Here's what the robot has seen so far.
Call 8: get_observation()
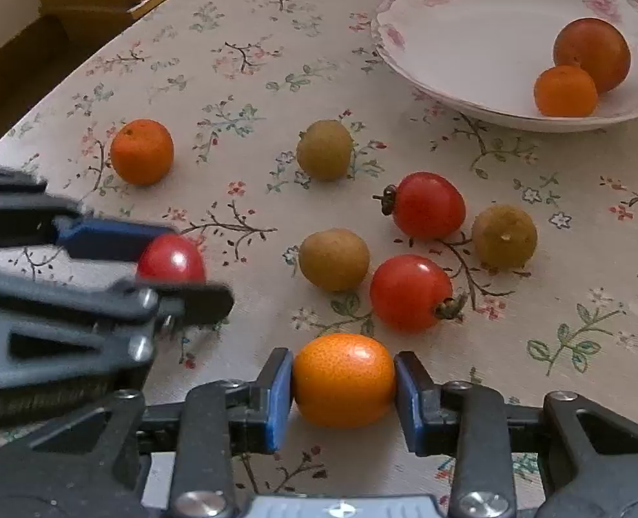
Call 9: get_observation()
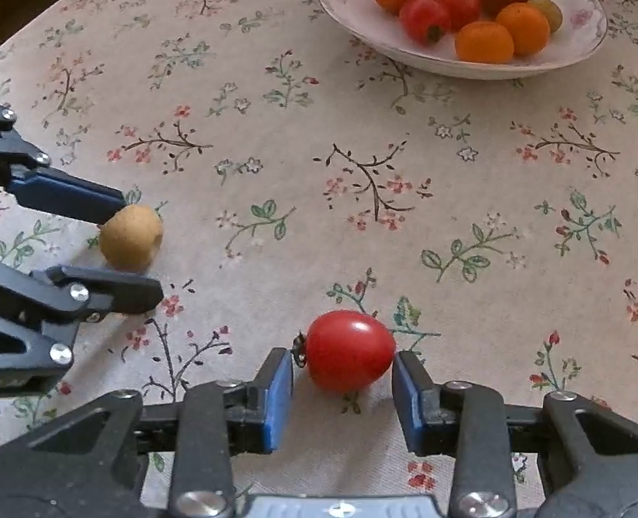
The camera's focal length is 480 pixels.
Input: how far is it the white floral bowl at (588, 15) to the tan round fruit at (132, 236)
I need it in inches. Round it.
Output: 11
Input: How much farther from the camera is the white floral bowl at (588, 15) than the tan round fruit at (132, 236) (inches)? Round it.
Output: 2
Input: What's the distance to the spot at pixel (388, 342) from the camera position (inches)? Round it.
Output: 6
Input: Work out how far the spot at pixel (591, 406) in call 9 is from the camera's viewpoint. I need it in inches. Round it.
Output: 3
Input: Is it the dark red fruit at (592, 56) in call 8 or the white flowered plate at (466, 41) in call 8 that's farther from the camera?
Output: white flowered plate
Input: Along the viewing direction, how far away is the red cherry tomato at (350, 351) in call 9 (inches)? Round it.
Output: 5
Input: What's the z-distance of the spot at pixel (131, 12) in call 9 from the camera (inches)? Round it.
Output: 13
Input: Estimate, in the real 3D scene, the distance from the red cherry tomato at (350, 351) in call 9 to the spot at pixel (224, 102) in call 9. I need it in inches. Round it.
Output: 7
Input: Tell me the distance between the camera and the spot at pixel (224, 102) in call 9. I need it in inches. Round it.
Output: 10
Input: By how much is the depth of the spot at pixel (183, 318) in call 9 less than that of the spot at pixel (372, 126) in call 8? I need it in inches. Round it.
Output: 2
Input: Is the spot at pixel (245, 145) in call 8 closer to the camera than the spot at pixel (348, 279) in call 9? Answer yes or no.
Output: no
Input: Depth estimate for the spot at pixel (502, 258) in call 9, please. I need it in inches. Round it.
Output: 8
